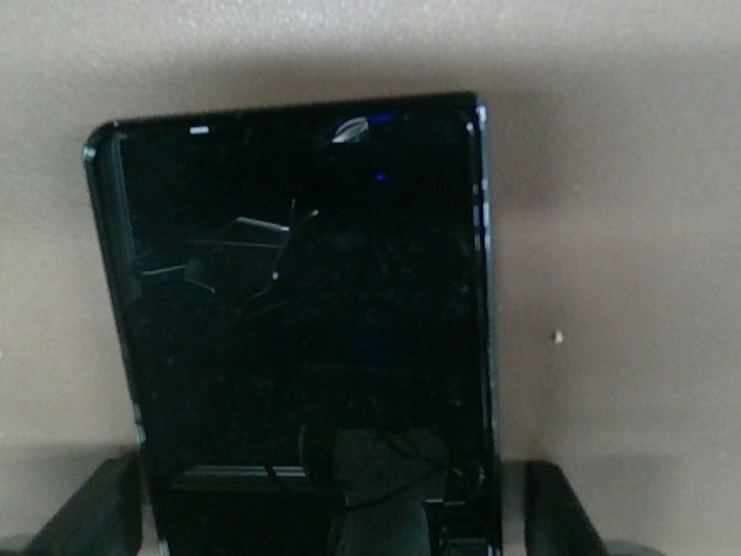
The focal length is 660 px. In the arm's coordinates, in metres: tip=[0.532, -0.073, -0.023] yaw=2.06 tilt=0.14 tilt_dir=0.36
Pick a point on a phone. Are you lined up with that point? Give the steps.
Phone: at (297, 261)
Going straight down, the gripper lands at: (339, 478)
Gap right in the image ≈ -0.003 m
Gap up in the image ≈ 0.067 m
Image right, in the arm's axes = (cos(yaw), sin(yaw)) = (cos(2.06), sin(2.06)) = (-0.470, 0.883)
Image up, in the arm's axes = (-sin(yaw), cos(yaw)) = (-0.883, -0.470)
Move = gap right × image right + gap up × image up = -0.003 × (-0.470, 0.883) + 0.067 × (-0.883, -0.470) = (-0.058, -0.034) m
New position = tip + move = (0.532, -0.073) + (-0.058, -0.034) = (0.474, -0.107) m
Length of the move = √((-0.058)² + (-0.034)²) = 0.067 m
Lined up (within 0.02 m)? 0.067 ≥ 0.02, so no
